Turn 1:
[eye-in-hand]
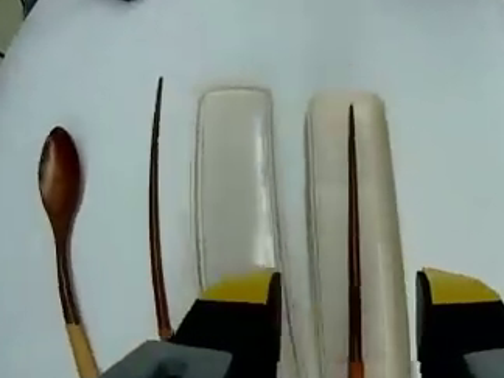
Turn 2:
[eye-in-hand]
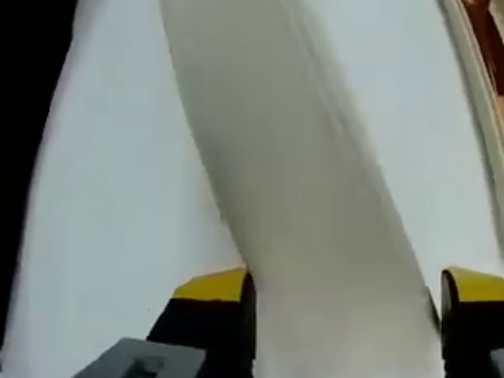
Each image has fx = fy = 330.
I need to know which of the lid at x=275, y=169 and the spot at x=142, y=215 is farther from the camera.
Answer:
The spot at x=142, y=215
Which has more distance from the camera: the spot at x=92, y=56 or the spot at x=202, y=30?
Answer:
The spot at x=92, y=56
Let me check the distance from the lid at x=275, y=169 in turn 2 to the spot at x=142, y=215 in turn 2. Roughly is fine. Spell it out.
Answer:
One hundred two millimetres
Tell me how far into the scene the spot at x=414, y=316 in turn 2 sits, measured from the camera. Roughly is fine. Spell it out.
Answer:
Eighty-nine millimetres
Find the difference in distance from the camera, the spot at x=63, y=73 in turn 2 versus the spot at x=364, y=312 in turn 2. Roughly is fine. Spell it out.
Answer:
One hundred sixteen millimetres
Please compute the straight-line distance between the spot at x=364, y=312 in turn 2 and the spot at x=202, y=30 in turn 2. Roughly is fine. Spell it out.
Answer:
One hundred three millimetres
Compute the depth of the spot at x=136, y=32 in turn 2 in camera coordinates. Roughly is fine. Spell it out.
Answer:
Two hundred seven millimetres
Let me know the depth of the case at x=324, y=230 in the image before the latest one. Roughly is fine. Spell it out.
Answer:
One hundred ninety-eight millimetres
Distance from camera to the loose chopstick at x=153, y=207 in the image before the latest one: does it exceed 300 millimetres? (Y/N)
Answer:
N
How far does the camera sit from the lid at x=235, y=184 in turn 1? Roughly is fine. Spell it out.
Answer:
Two hundred twelve millimetres
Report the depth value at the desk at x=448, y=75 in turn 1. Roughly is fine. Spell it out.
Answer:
Two hundred thirty-four millimetres
